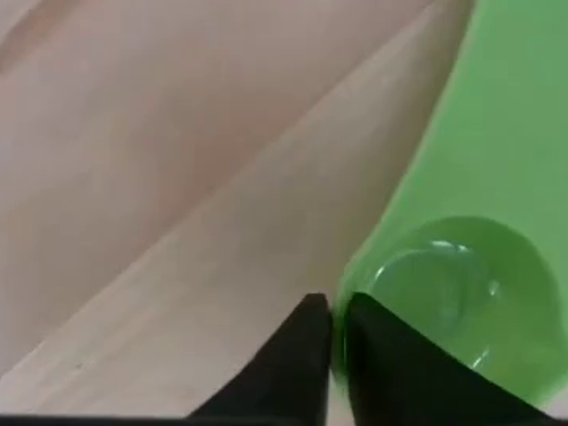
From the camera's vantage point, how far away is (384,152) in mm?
117

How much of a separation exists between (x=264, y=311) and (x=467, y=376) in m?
0.06

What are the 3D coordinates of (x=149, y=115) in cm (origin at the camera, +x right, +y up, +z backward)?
(-2.8, 2.0, -10.7)

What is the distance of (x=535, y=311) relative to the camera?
0.13 m

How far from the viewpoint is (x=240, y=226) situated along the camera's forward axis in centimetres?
11.4

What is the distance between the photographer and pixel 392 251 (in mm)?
120

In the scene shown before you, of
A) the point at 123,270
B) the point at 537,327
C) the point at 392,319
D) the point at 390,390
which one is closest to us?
the point at 390,390

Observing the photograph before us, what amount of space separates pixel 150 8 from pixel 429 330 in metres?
0.10

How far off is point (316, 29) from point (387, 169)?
0.04 metres

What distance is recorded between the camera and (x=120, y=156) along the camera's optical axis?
10.7 centimetres

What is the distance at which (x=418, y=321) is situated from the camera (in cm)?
12.5

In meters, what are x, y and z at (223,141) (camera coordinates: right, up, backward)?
(-0.013, 0.015, -0.111)

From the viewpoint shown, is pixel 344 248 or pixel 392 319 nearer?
pixel 392 319

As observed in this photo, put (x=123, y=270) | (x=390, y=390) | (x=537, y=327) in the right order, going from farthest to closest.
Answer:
(x=537, y=327) → (x=123, y=270) → (x=390, y=390)

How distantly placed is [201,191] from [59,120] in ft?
0.10

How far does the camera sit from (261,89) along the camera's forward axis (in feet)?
0.36

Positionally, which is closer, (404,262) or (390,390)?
(390,390)

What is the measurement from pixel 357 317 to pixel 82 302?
0.06m

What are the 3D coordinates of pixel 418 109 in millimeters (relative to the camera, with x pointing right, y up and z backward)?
(31, 24, -117)

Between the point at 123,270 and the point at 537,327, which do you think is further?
the point at 537,327

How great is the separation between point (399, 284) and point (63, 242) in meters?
0.08

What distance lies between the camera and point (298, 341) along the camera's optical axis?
80mm

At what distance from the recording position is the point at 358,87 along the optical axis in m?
0.11
